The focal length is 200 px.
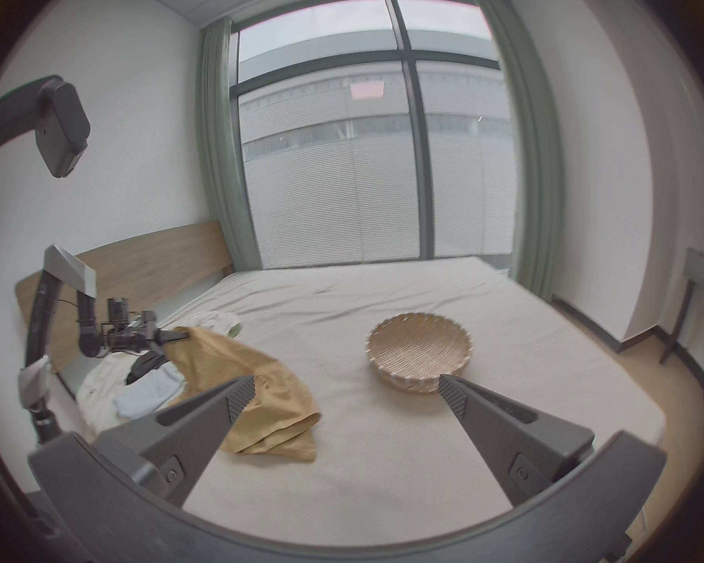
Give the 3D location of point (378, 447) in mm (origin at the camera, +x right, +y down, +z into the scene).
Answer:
(51, 312, 309)

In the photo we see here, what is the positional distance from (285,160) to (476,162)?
4.612ft

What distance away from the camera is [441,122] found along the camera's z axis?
1.068 metres

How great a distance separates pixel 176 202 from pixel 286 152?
0.897m

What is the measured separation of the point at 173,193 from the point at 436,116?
190.0 cm

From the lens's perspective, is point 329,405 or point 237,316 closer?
point 329,405

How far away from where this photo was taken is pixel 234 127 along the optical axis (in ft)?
4.026

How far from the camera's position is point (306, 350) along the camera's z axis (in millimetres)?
611

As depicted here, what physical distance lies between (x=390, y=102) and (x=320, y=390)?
68.46 inches

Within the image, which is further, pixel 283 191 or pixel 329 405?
pixel 283 191

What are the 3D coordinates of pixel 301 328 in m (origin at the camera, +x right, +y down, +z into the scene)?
(-0.190, 0.178, 0.730)

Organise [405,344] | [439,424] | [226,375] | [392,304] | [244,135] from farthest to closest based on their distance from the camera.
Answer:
[244,135], [392,304], [405,344], [226,375], [439,424]

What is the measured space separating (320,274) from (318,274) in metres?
0.011

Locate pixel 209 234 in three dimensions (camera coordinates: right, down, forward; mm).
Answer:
(-1105, -361, 1309)

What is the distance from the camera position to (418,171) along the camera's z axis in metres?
1.255

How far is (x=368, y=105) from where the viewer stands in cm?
114.8

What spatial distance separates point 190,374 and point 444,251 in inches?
60.57

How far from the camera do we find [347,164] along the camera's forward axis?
1.324 m

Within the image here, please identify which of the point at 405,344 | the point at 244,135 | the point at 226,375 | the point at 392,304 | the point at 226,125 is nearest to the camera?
the point at 226,375

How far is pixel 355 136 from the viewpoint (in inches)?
49.05

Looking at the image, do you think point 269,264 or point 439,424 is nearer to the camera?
point 439,424

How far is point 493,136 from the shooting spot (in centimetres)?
103.2

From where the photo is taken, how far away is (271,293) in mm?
1069
